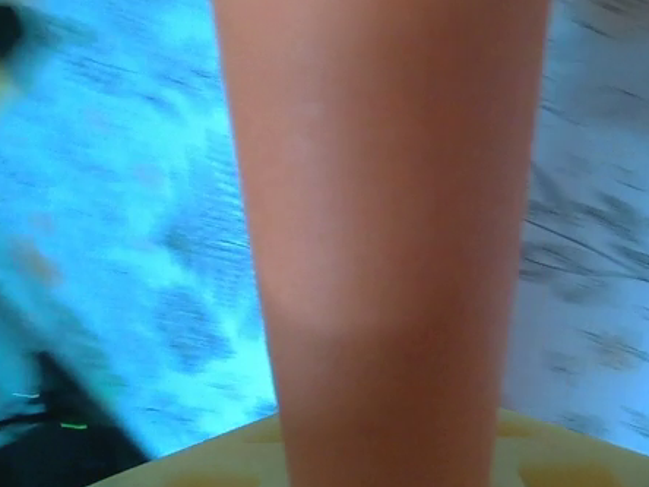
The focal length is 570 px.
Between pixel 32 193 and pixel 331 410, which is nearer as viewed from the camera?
pixel 331 410

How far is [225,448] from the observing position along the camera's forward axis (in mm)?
77

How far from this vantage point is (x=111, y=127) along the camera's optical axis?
32.7cm

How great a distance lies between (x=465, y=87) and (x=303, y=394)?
31mm

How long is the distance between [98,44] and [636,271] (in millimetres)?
293

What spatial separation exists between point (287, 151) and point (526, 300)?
0.467ft

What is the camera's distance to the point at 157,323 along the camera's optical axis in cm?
34.5

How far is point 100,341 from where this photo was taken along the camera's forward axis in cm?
41.5

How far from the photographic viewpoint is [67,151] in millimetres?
378

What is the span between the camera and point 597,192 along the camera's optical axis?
0.474ft

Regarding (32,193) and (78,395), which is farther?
(78,395)

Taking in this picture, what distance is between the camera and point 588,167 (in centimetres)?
14.4

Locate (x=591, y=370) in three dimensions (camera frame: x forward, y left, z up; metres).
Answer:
(0.158, -0.076, -0.037)

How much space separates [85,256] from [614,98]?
35.2 centimetres

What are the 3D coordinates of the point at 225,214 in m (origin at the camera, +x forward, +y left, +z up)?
(0.269, 0.045, 0.014)

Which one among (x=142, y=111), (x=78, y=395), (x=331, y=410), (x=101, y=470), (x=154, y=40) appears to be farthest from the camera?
(x=78, y=395)

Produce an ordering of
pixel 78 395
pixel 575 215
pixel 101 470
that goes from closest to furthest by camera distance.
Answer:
pixel 575 215
pixel 101 470
pixel 78 395

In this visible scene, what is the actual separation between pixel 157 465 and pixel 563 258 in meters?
0.123

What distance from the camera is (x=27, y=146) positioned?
1.397 feet

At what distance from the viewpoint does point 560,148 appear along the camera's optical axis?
14.8cm

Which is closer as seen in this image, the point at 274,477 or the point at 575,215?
the point at 274,477

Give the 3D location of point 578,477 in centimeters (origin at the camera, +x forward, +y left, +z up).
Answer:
(6.9, -3.2, -2.9)

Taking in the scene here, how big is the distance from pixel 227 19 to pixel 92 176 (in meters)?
0.345
